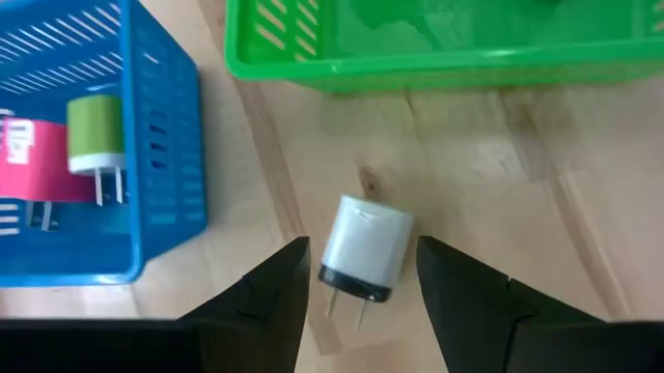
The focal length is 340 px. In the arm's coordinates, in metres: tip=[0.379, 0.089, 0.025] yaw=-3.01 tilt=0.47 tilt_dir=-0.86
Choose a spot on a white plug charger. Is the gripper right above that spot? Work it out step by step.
White plug charger: at (365, 255)
Where the gripper would land: (369, 245)
Error right in the picture ≈ -0.001 m
Error up in the picture ≈ -0.003 m
Picture right, in the arm's axes = (cos(yaw), sin(yaw)) = (cos(-3.01), sin(-3.01)) = (-0.991, -0.131)
Picture up, in the arm's axes = (-sin(yaw), cos(yaw)) = (0.131, -0.991)
Move = error right × picture right + error up × picture up = -0.001 × (-0.991, -0.131) + (-0.003) × (0.131, -0.991) = (0.001, 0.003) m
New position = tip + move = (0.379, 0.089) + (0.001, 0.003) = (0.380, 0.092) m
Distance to move = √(0.001² + 0.003²) = 0.003 m
Lined up (within 0.02 m)? 0.003 < 0.02, so yes
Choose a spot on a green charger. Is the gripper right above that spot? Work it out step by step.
Green charger: at (94, 136)
Where the gripper would land: (369, 245)
Error right in the picture ≈ -0.123 m
Error up in the picture ≈ 0.045 m
Picture right, in the arm's axes = (cos(yaw), sin(yaw)) = (cos(-3.01), sin(-3.01)) = (-0.991, -0.131)
Picture up, in the arm's axes = (-sin(yaw), cos(yaw)) = (0.131, -0.991)
Move = error right × picture right + error up × picture up = -0.123 × (-0.991, -0.131) + 0.045 × (0.131, -0.991) = (0.128, -0.028) m
New position = tip + move = (0.379, 0.089) + (0.128, -0.028) = (0.507, 0.061) m
Distance to move = √(0.128² + (-0.028)²) = 0.131 m
Lined up (within 0.02 m)? 0.131 ≥ 0.02, so no
